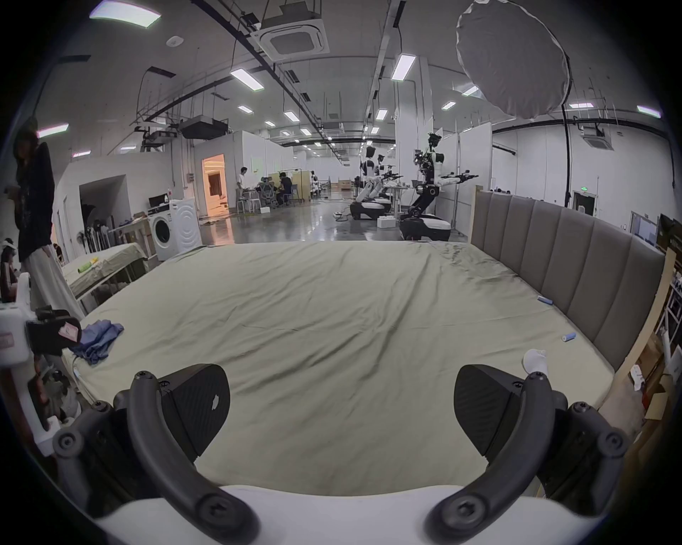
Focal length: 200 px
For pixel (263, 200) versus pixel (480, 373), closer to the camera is pixel (480, 373).
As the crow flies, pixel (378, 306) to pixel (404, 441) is 0.367 m.
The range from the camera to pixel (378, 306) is 0.555 m.
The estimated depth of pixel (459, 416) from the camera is 0.081 m.
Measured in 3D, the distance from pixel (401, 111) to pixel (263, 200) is 5.295 m.
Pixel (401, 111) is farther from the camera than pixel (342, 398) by 4.320 m.
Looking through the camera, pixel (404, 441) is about 0.223 m away.
